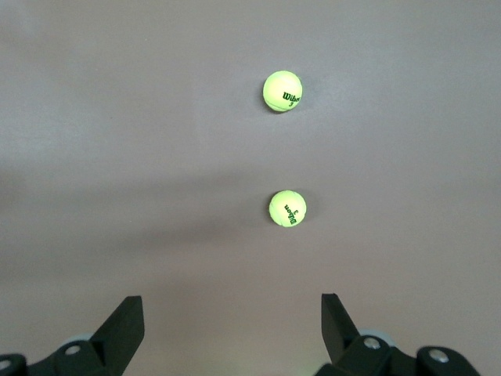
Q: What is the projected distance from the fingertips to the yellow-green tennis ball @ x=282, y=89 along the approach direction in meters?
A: 0.36 m.
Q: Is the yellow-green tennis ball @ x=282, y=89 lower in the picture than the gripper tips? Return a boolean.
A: False.
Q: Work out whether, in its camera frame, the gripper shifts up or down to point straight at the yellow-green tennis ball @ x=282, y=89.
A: Up.
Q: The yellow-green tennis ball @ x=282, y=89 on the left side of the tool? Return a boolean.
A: False
